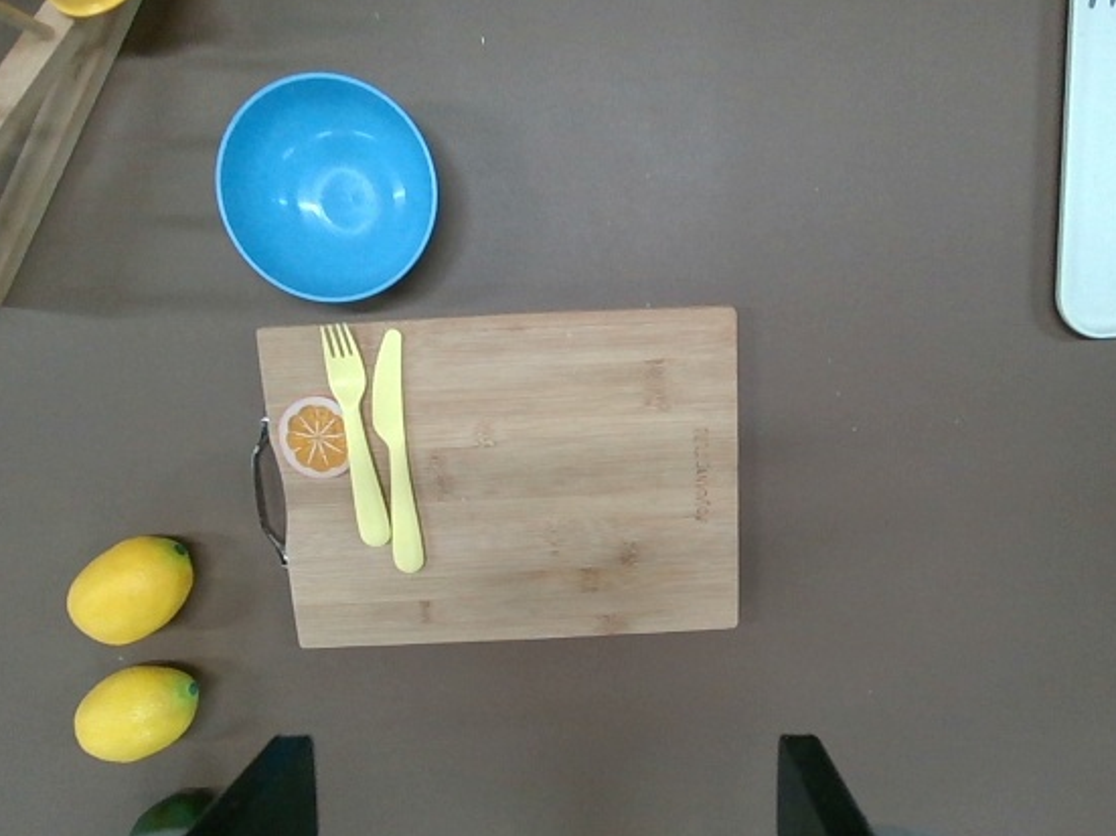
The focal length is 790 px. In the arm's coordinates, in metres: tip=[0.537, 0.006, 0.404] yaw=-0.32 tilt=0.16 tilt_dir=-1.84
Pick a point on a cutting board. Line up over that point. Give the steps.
Cutting board: at (572, 436)
Spot straight below the gripper: (577, 407)
Gap right in the picture ~ -0.005 m
Gap up in the picture ~ -0.021 m
Picture right, in the arm's axes = (cos(yaw), sin(yaw)) = (cos(-0.32), sin(-0.32)) = (0.949, -0.315)
Picture up, in the arm's axes = (-sin(yaw), cos(yaw)) = (0.315, 0.949)
Move = gap right * picture right + gap up * picture up = -0.005 * (0.949, -0.315) + (-0.021) * (0.315, 0.949) = (-0.011, -0.018) m
Target = tip + move = (0.537, 0.006) + (-0.011, -0.018) = (0.526, -0.012) m
Length of the move = sqrt((-0.011)**2 + (-0.018)**2) = 0.021 m
Already lined up (within 0.02 m)? 0.021 >= 0.02, so no
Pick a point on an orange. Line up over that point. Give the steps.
Orange: at (310, 432)
Spot straight below the gripper: (577, 407)
Gap right in the picture ~ -0.186 m
Gap up in the picture ~ -0.012 m
Picture right, in the arm's axes = (cos(yaw), sin(yaw)) = (cos(-0.32), sin(-0.32)) = (0.949, -0.315)
Picture up, in the arm's axes = (-sin(yaw), cos(yaw)) = (0.315, 0.949)
Move = gap right * picture right + gap up * picture up = -0.186 * (0.949, -0.315) + (-0.012) * (0.315, 0.949) = (-0.180, 0.047) m
Target = tip + move = (0.537, 0.006) + (-0.180, 0.047) = (0.357, 0.053) m
Length of the move = sqrt((-0.180)**2 + 0.047**2) = 0.186 m
Already lined up (within 0.02 m)? 0.186 >= 0.02, so no
